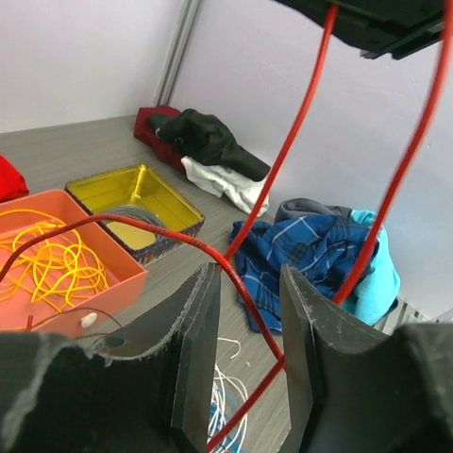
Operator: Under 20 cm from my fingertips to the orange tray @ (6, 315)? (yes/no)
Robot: no
